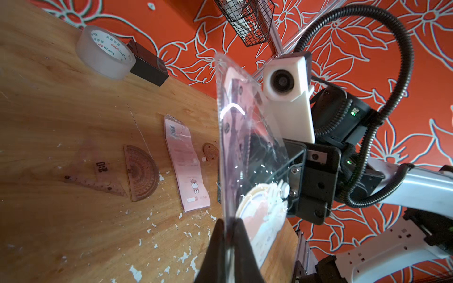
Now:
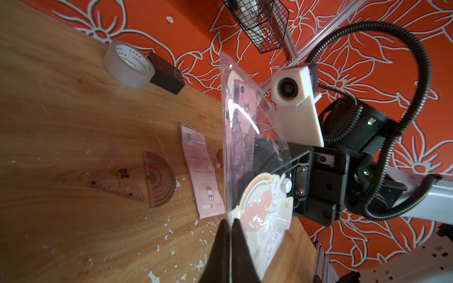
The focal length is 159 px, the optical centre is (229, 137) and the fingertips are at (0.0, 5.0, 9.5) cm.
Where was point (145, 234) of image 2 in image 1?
[126, 229]
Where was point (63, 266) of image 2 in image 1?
[33, 265]
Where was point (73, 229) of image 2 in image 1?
[44, 226]
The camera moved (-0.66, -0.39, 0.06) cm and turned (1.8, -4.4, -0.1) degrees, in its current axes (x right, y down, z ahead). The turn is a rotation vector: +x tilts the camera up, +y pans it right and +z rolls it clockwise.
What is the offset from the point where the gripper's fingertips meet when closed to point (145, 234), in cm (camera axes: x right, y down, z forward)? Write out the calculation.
Match in image 1: (126, 229)
Lens distortion: small
Corrected for the turn = (126, 229) rotated by (-1.8, 4.4, 0.1) degrees = (141, 231)
Disparity in x = 141 - 145 = -4 px, too small to triangulate
Depth by eye: about 22.6 cm
Right of the camera: about -11.9 cm
Down from the camera: about 13.1 cm
Offset = (right, down, depth) - fingertips = (-11.9, 13.1, 22.6) - (0.0, 5.0, 9.5) = (-11.9, 8.1, 13.1) cm
Between the fingers? no
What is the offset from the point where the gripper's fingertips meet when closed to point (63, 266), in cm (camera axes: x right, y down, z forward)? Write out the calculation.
Match in image 1: (33, 265)
Lens distortion: small
Corrected for the turn = (33, 265) rotated by (-1.8, 4.4, 0.1) degrees = (57, 262)
Disparity in x = 57 - 63 = -6 px, too small to triangulate
Depth by eye: about 15.8 cm
Right of the camera: about -16.5 cm
Down from the camera: about 12.1 cm
Offset = (right, down, depth) - fingertips = (-16.5, 12.1, 15.8) - (0.0, 5.0, 9.5) = (-16.5, 7.1, 6.3) cm
Between the fingers? no
